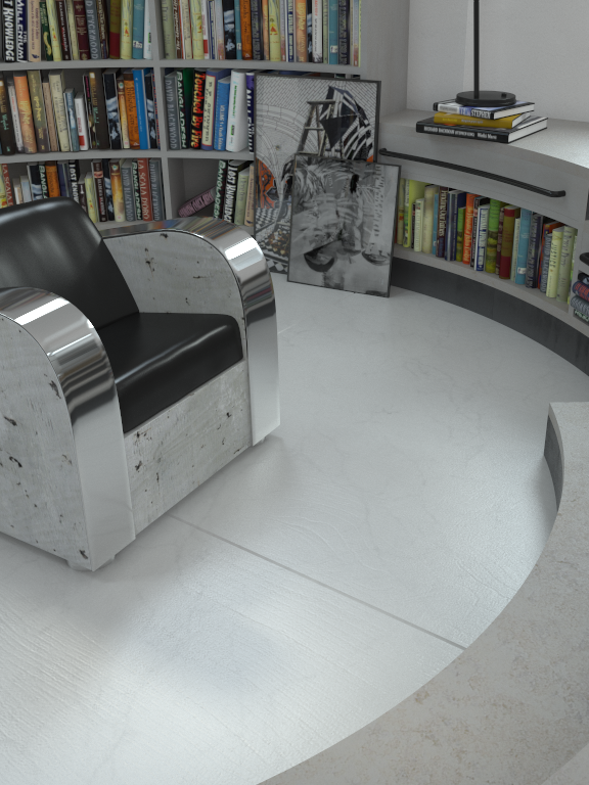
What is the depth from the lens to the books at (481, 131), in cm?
354.0
